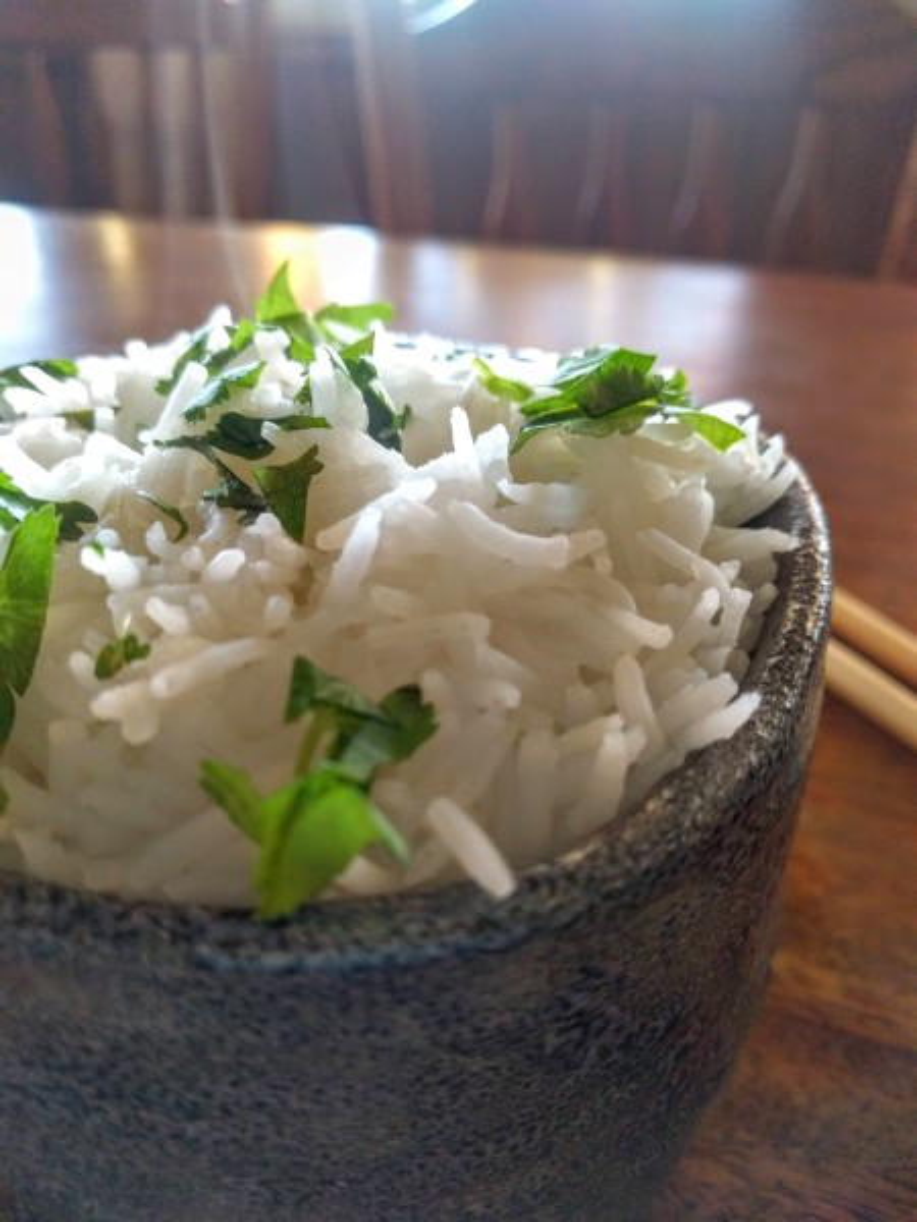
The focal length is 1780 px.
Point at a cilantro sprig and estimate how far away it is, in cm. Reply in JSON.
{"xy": [606, 398], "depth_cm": 18.0}
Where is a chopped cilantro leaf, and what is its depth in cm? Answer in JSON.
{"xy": [322, 787], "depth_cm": 13.6}
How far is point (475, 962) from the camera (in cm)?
13.5
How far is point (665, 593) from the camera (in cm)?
16.5
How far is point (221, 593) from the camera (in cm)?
15.6
